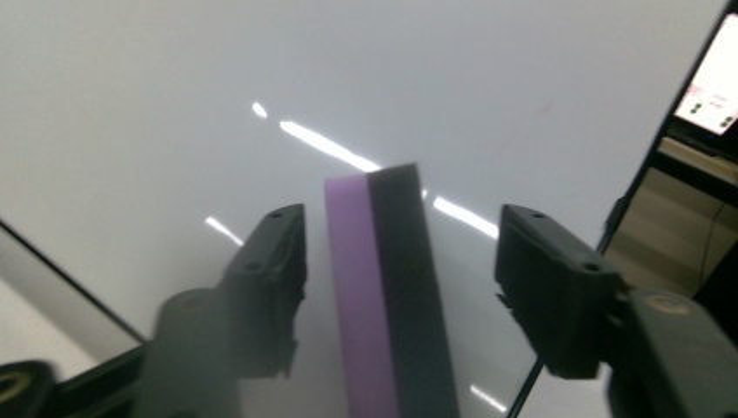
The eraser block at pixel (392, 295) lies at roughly 10.1 cm from the camera.
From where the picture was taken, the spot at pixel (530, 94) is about 16.0 cm away.
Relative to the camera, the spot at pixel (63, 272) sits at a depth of 16.2 cm.
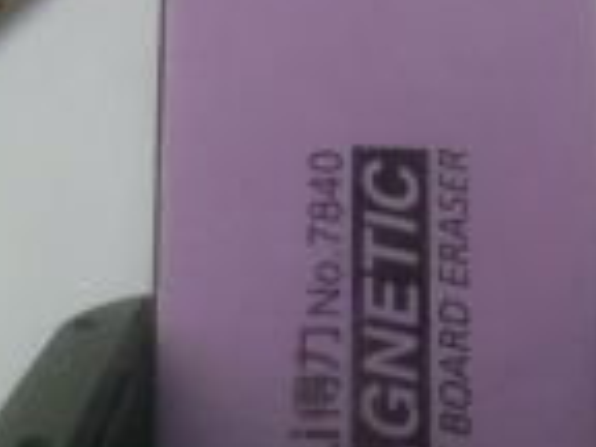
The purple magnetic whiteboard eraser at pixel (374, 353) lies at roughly 8.6 cm from the camera.
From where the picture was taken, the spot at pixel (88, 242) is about 13.0 cm away.
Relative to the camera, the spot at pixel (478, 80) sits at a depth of 9.3 cm.
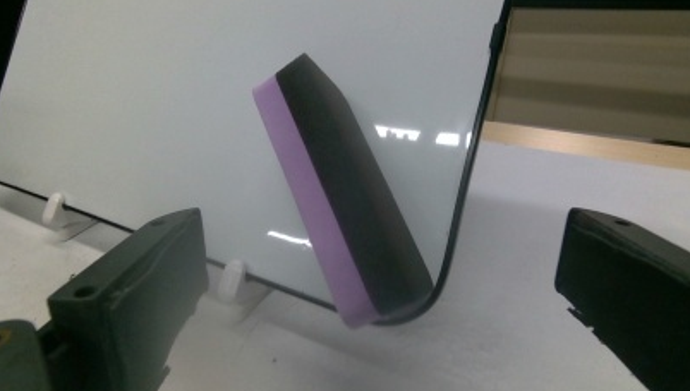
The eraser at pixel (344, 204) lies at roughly 13.7 cm from the camera.
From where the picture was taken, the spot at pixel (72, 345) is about 5.9 cm away.
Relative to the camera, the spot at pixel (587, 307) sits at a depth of 8.5 cm.
